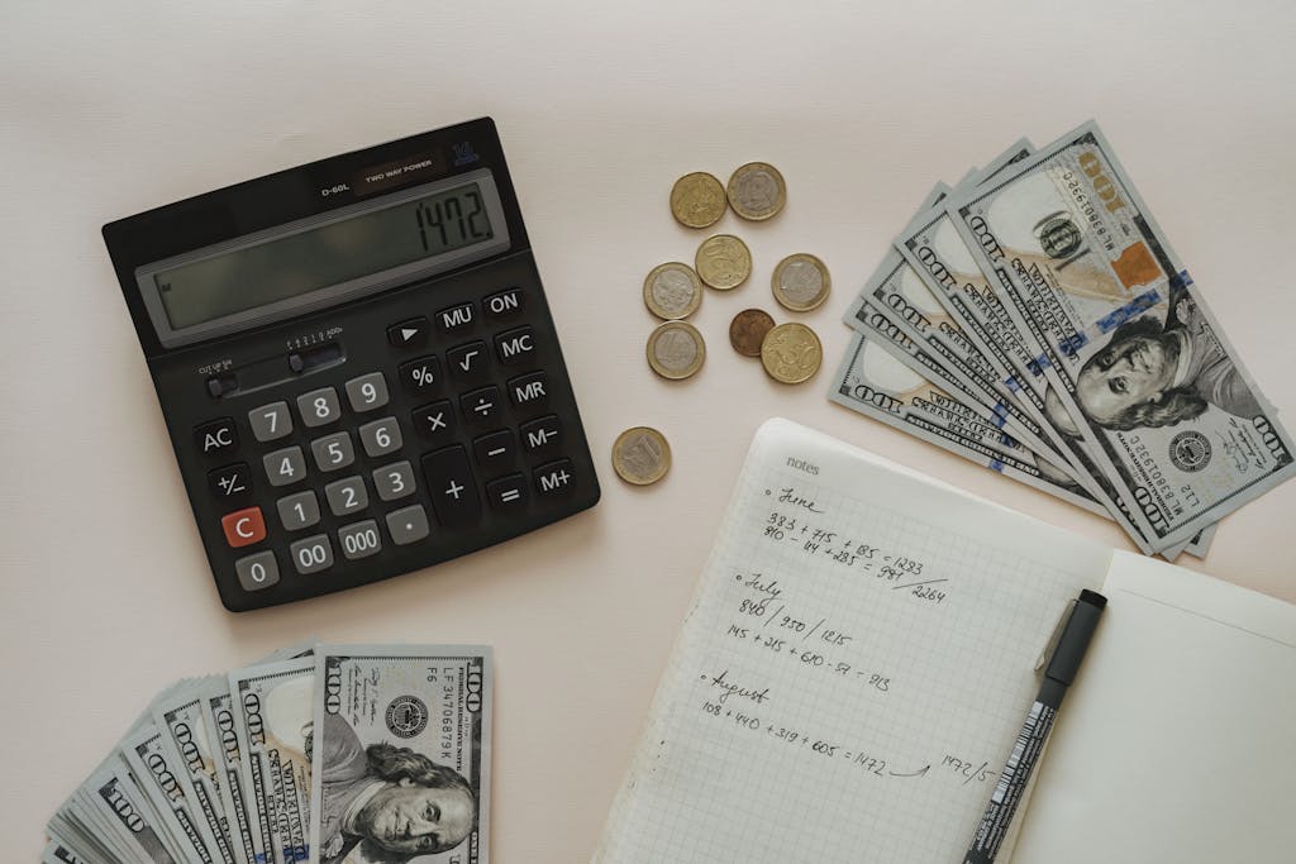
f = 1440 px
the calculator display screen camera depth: 0.543 m
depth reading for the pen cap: 0.541 m
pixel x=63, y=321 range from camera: 0.563 m
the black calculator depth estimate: 0.545 m
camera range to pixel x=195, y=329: 0.543 m
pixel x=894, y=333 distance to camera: 0.565 m
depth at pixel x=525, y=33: 0.563 m
